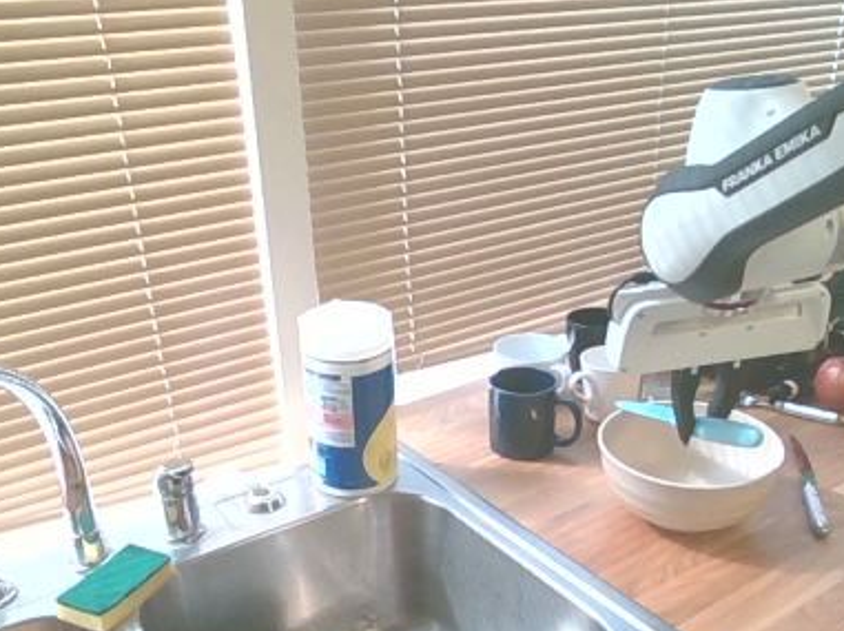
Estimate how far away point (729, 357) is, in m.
0.805
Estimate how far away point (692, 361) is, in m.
0.802
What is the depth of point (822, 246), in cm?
61.5
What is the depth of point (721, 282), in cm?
60.2
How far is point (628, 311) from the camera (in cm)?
76.7
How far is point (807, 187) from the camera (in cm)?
51.2
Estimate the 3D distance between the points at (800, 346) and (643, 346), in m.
0.152
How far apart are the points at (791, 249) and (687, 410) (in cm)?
26.3
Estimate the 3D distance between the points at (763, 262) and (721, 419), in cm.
28.4
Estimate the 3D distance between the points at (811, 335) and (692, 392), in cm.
11.5
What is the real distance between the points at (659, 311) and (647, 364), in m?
0.054
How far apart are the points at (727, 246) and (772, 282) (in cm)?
7.5
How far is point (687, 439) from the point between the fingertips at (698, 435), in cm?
2.1
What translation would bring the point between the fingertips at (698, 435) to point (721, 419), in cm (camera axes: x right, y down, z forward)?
1.4, -1.7, -2.1
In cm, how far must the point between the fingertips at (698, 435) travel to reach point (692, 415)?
3.9
